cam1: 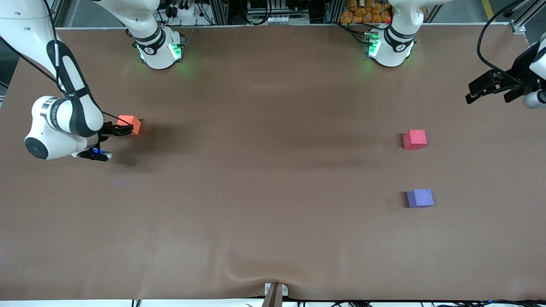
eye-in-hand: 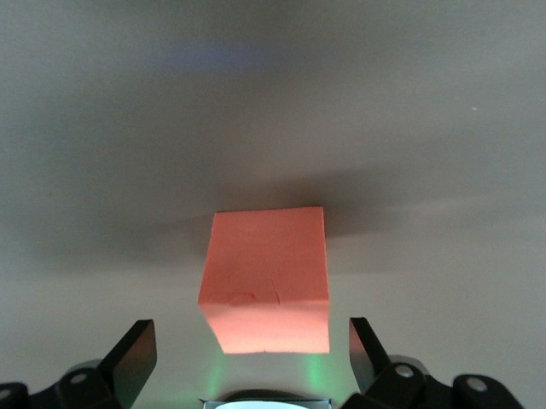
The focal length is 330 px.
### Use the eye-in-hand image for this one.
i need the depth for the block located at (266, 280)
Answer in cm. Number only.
16

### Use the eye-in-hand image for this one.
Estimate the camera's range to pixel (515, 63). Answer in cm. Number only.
13

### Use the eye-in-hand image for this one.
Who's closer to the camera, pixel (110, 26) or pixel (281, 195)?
pixel (110, 26)

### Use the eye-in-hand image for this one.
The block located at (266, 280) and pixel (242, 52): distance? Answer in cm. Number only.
10

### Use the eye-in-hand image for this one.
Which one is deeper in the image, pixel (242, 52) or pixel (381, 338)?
pixel (381, 338)

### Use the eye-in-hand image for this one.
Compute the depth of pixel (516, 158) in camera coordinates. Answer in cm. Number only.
16

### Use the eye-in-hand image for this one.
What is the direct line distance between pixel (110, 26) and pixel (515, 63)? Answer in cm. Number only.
16

